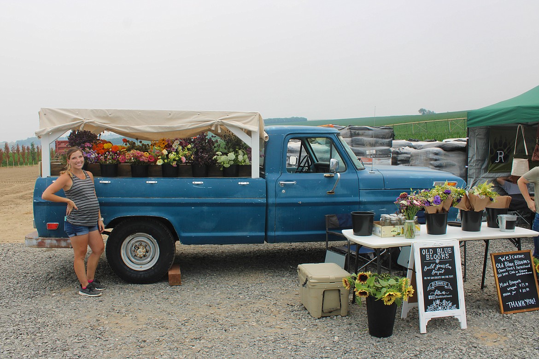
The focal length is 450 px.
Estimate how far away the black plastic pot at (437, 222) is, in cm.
467.2
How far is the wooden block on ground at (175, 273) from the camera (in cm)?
557.4
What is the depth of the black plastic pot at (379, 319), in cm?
404.7
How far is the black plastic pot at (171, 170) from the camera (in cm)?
564.1
